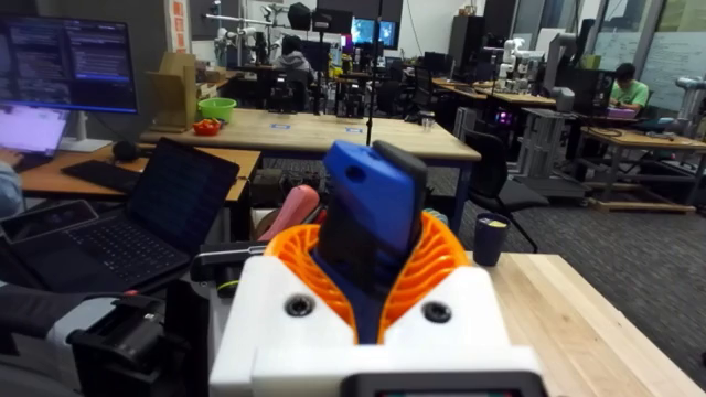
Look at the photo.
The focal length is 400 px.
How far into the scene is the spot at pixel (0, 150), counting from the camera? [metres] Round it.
1.38
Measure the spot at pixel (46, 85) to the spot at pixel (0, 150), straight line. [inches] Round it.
11
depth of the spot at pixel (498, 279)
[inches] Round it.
33
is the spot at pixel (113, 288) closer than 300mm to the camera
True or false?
False
